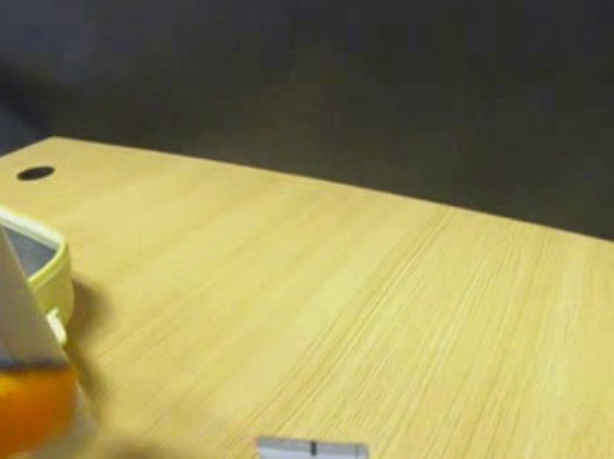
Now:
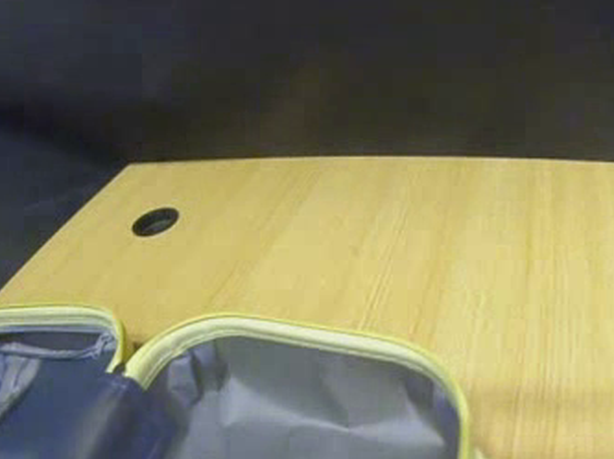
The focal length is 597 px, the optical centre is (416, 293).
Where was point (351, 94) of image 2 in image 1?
[188, 98]
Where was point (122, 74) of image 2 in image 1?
[52, 58]
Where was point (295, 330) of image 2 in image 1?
[12, 220]
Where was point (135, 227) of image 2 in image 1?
[19, 174]
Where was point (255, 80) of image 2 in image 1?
[129, 77]
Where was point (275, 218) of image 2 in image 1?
[106, 184]
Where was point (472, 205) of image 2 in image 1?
[243, 198]
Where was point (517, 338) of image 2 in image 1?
[183, 282]
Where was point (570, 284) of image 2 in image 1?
[260, 258]
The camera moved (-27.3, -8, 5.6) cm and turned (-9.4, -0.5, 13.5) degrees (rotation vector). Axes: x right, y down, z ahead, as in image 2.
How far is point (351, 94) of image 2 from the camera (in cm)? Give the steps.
Same point in image 1: (188, 98)
Lens distortion: too large to triangulate
Depth by eye: about 54.8 cm
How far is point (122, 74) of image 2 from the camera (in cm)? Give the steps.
Same point in image 1: (52, 58)
Lens distortion: too large to triangulate
Depth by eye: about 55.3 cm
